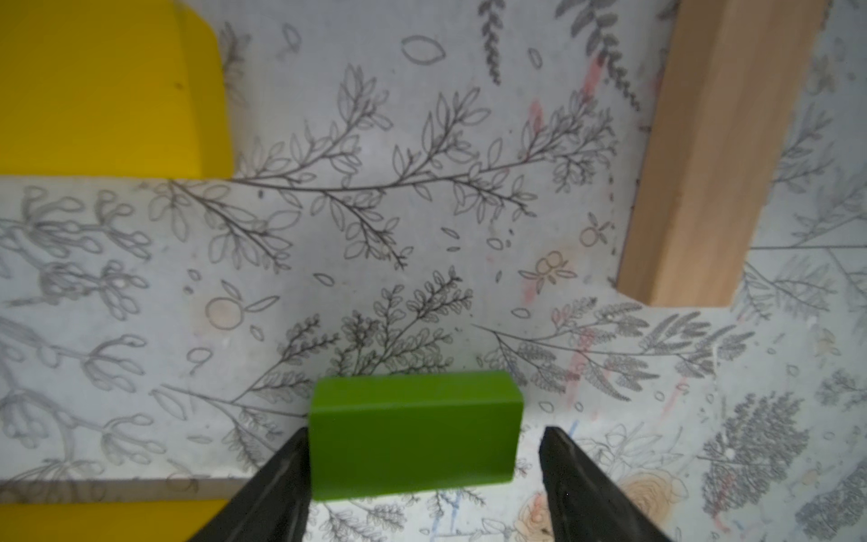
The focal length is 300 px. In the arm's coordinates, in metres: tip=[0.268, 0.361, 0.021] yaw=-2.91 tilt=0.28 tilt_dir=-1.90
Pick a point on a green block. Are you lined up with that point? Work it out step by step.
Green block: pixel (402, 432)
Going straight down, the gripper lands at: (431, 444)
Error right in the image ≈ -0.010 m
Error up in the image ≈ 0.012 m
Image right, in the arm's axes = (cos(yaw), sin(yaw)) = (cos(-2.91), sin(-2.91)) = (-0.973, -0.230)
Image up, in the arm's axes = (-sin(yaw), cos(yaw)) = (0.230, -0.973)
Move = error right × image right + error up × image up = -0.010 × (-0.973, -0.230) + 0.012 × (0.230, -0.973) = (0.012, -0.009) m
New position = tip + move = (0.268, 0.361) + (0.012, -0.009) = (0.280, 0.352) m
Distance to move = √(0.012² + (-0.009)²) = 0.015 m
Lined up (within 0.02 m)? 0.015 < 0.02, so yes
